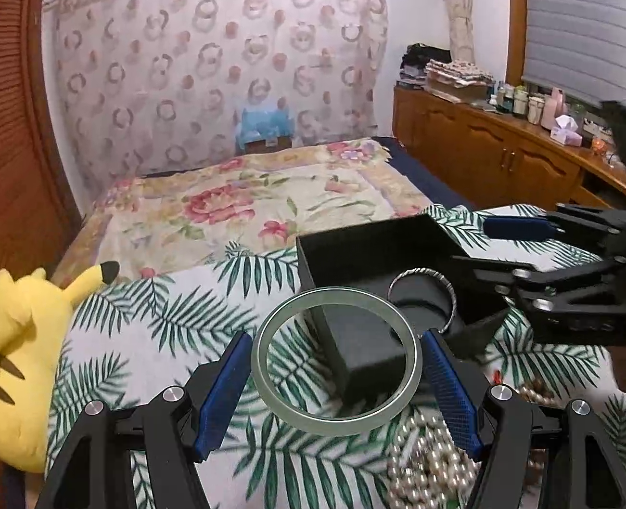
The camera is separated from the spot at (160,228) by 93 cm.
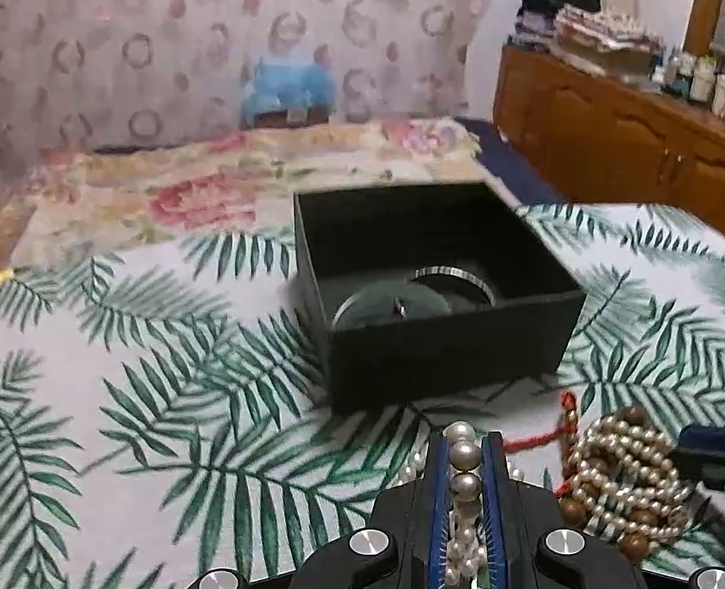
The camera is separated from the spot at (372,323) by 20 cm.
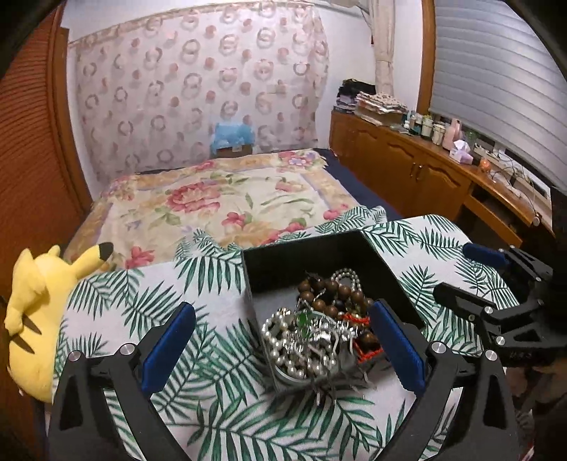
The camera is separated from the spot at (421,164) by 112 cm.
